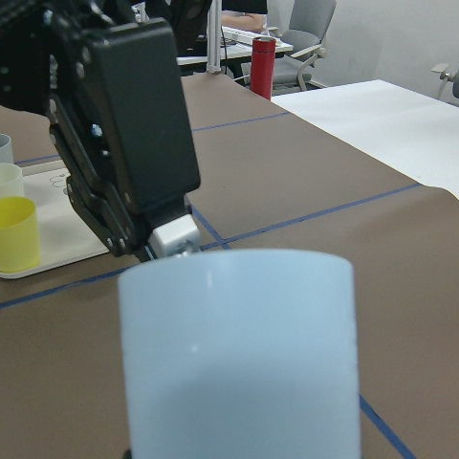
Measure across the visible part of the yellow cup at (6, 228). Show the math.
Real size ≈ 9.9 cm
Edges: (0, 198), (15, 272)
Apparent size = sqrt((15 - 0)^2 + (272 - 198)^2) = 76 px
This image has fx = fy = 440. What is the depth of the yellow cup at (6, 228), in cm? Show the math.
Depth = focal length * real size / apparent size = 440 * 9.9 / 76 = 57.3 cm
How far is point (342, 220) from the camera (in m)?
0.687
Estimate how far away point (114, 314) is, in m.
0.524
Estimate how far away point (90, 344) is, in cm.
48.5
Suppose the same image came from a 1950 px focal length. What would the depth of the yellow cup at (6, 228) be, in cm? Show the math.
Depth = focal length * real size / apparent size = 1950 * 9.9 / 76 = 254.0 cm
